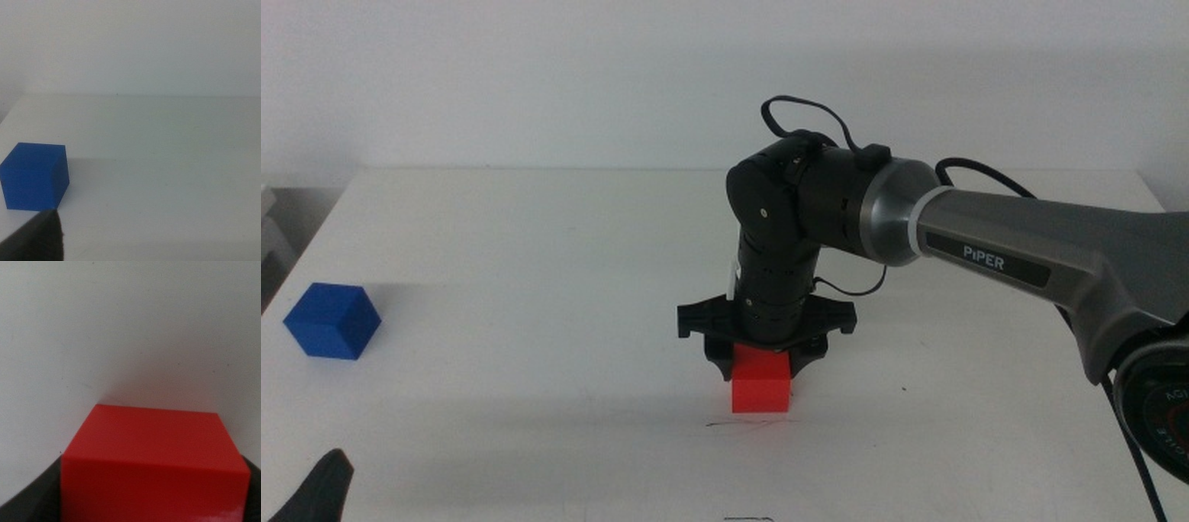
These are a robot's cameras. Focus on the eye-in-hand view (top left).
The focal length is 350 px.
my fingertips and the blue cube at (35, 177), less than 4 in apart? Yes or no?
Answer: no
